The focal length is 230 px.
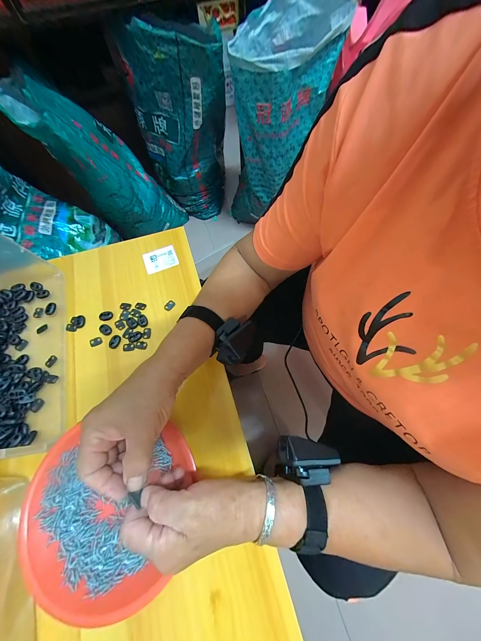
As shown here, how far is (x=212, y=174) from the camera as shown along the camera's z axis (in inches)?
41.51

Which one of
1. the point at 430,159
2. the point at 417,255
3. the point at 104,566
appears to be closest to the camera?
the point at 430,159

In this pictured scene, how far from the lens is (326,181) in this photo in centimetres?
19.2

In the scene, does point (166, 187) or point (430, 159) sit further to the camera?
point (166, 187)

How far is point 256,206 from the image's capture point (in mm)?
945

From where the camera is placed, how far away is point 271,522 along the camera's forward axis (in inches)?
8.07

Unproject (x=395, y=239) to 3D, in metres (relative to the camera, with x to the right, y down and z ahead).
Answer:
(0.118, -0.062, 0.176)

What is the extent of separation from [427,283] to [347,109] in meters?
0.140

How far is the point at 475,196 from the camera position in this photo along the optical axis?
13.9cm

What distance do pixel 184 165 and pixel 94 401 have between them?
3.118 feet

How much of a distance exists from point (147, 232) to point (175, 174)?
26.4cm

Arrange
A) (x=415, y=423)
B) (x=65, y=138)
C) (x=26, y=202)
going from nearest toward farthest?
(x=415, y=423)
(x=65, y=138)
(x=26, y=202)

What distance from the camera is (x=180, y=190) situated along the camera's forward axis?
103.4 cm

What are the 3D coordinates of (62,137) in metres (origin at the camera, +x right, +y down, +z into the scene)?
(-0.435, -0.449, 0.563)

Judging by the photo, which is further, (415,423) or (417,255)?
(415,423)

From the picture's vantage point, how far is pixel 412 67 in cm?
13.9

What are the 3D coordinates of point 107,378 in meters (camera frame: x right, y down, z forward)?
(-0.201, 0.087, 0.348)

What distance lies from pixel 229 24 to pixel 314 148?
847 millimetres

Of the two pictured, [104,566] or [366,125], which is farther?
[104,566]

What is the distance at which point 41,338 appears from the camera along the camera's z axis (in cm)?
36.7

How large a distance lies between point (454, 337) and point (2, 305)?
607 mm

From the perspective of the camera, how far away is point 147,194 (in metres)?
0.915

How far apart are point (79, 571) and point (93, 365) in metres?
0.234
